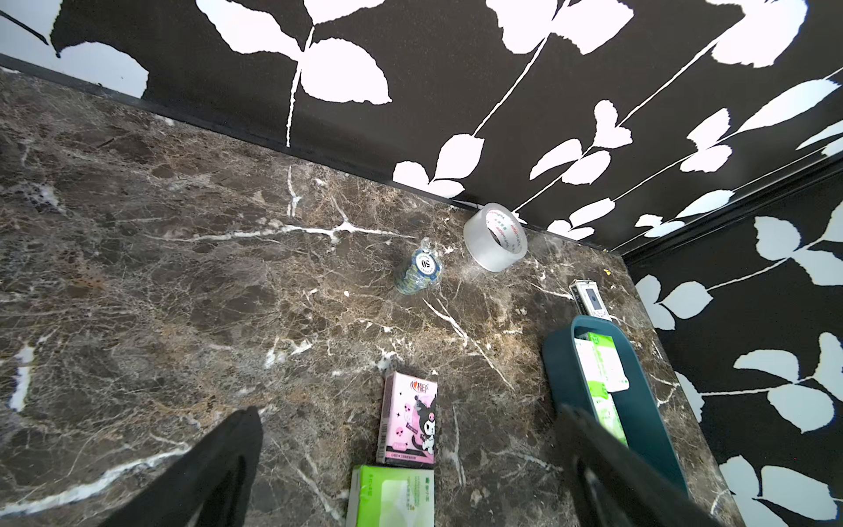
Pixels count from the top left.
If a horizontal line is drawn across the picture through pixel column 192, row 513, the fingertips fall above it.
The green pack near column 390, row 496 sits 205 millimetres from the gripper's fingertips.
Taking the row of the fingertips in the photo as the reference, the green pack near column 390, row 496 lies below it.
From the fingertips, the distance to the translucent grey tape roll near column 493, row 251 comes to 385 millimetres.
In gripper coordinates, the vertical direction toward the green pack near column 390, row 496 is down.
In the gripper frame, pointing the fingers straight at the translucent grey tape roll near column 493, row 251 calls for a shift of 122 millimetres to the right and 112 millimetres down.
